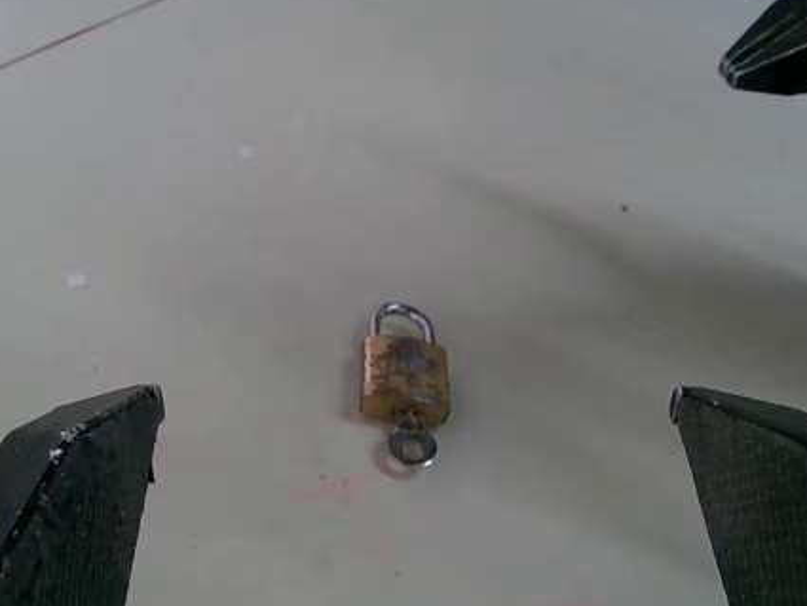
### Tell me the width of the brass padlock in the real world. In cm, please. Round it. Say it as you would aloud.
two centimetres

### the depth at the brass padlock in cm? Round it. Say it as you would aloud.
nineteen centimetres

